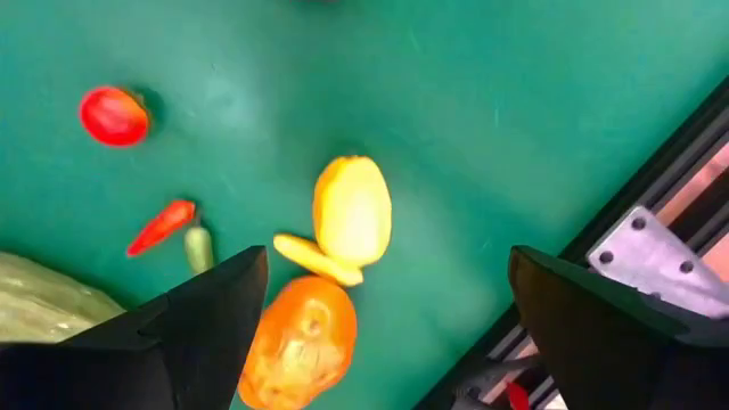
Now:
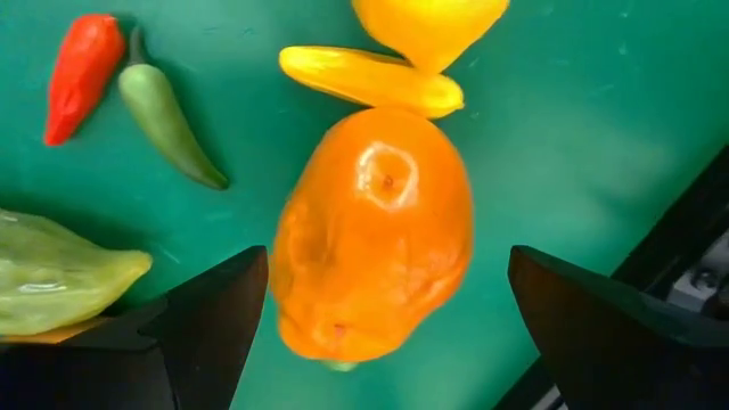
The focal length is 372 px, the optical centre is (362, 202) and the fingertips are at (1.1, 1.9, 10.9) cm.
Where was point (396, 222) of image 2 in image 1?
[315, 344]
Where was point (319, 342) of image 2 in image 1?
[261, 399]
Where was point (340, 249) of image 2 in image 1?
[284, 352]
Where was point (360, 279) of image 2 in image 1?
[293, 369]
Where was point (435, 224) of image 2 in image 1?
[333, 347]
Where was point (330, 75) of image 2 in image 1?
[297, 254]
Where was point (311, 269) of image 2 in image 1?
[268, 359]
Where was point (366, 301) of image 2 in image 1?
[293, 380]
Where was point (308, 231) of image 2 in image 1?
[270, 339]
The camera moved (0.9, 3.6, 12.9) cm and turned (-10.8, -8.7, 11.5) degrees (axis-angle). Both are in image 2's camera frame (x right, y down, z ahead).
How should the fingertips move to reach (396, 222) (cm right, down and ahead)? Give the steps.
Same point in image 1: (315, 344)
Lens distortion: too large to triangulate
Depth ~ 10.3 cm
Right of the camera = (x - centre x) * depth / focal length = (396 - 362) * 10.3 / 372 = 0.9 cm
Down from the camera = (y - centre y) * depth / focal length = (222 - 202) * 10.3 / 372 = 0.6 cm
From the fingertips = (right, down, depth) - fingertips = (0.9, 0.6, 10.3) - (1.1, 1.9, 10.9) = (-0.2, -1.3, -0.6) cm
Between the fingers? maybe
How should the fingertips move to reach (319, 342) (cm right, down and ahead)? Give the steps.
Same point in image 1: (261, 399)
Lens distortion: small
Corrected for the turn = (261, 399) rotated by (10.8, 8.7, -11.5) degrees = (355, 323)
Shift in x = 355 - 319 = 36 px
Pixels from centre = 355 - 362 = -7 px
Depth = (focal length * move right - pixels from centre * move ahead) / shift = (372 * 0.9 - (-7) * 12.9) / 36 = (334.8 - (-90.3)) / 36 = 425.1 / 36 = 11.8 cm
Right of the camera = (x - centre x) * depth / focal length = (319 - 362) * 11.8 / 372 = -1.4 cm
Down from the camera = (y - centre y) * depth / focal length = (342 - 202) * 11.8 / 372 = 4.4 cm
From the fingertips = (right, down, depth) - fingertips = (-1.4, 4.4, 11.8) - (1.1, 1.9, 10.9) = (-2.5, 2.5, 0.9) cm
Between the fingers? no
